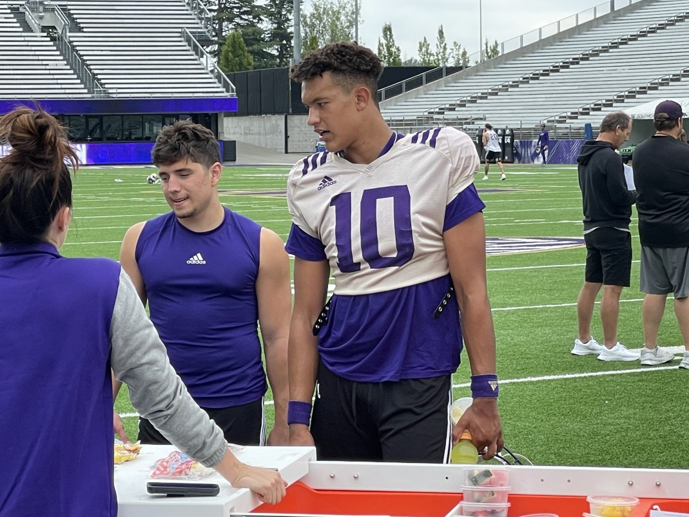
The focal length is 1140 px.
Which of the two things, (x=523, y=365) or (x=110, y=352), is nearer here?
(x=110, y=352)

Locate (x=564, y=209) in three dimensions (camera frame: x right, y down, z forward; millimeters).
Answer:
(4034, -905, 20920)

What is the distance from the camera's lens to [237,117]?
59.8 meters

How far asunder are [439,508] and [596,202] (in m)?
5.52

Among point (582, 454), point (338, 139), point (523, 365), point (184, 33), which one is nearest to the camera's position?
point (338, 139)

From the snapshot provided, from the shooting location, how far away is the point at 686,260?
25.9 feet

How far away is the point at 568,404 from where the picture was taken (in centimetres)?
711

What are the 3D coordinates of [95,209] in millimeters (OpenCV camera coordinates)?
(-4798, -939, 21950)

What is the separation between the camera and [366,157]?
142 inches

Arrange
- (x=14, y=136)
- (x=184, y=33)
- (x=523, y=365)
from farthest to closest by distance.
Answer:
(x=184, y=33)
(x=523, y=365)
(x=14, y=136)

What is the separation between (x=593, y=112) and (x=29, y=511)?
44.1 metres

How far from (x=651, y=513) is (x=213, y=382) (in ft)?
5.91

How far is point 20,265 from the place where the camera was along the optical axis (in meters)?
2.41

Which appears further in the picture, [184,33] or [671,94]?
[184,33]

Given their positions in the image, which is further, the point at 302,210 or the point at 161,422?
the point at 302,210

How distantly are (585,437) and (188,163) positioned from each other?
3193 mm

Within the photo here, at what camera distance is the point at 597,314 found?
10.3 metres

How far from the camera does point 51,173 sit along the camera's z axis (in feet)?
7.91

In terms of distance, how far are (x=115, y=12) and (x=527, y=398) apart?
4747 centimetres

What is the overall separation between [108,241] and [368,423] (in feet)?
43.1

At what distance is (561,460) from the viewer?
19.2 ft

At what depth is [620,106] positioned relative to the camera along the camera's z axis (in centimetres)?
4469

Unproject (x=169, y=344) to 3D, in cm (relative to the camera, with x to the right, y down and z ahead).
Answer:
(-64, 31, 414)
